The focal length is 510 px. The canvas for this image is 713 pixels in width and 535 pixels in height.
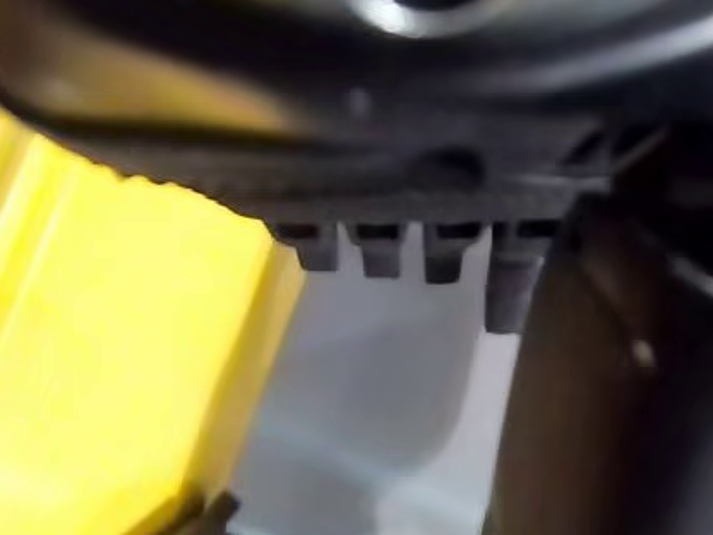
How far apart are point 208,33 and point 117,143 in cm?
2.1

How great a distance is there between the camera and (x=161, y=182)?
6.9 centimetres

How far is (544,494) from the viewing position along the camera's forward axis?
5.6cm

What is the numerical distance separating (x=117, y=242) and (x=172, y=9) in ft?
0.662

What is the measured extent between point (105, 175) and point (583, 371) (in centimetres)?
20.0

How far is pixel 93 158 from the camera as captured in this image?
0.067m

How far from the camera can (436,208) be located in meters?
0.073

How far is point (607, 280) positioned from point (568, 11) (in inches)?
0.98

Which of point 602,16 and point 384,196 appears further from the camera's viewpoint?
point 384,196

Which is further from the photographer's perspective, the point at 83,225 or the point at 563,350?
the point at 83,225

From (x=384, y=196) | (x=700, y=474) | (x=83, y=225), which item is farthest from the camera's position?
(x=83, y=225)

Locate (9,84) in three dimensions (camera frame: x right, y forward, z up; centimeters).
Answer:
(-3.5, 5.8, 1.8)

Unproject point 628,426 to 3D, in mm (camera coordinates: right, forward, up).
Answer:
(26, 45, -15)

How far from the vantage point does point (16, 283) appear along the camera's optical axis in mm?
183

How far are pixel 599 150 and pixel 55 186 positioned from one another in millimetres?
182

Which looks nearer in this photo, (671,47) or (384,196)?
(671,47)

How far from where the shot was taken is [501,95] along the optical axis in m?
0.047

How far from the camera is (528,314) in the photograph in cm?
6.6

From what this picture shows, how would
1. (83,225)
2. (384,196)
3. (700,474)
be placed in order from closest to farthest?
1. (700,474)
2. (384,196)
3. (83,225)

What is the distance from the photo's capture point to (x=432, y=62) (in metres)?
0.047

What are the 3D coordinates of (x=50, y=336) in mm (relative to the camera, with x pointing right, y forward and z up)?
(-115, 208, -27)

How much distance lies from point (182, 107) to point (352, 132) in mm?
17

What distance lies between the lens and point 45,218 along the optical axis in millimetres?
185
